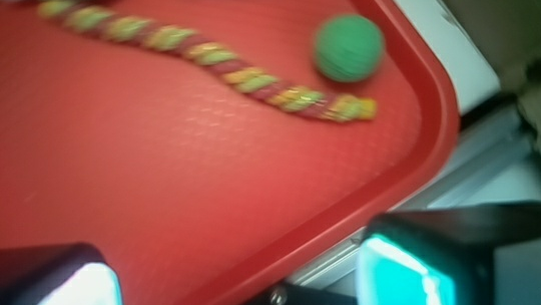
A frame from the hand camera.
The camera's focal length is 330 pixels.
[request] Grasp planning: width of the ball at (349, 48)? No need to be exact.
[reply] 42 millimetres
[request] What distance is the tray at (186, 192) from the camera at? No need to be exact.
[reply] 219 millimetres
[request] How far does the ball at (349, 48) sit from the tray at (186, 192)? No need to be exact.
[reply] 134 millimetres
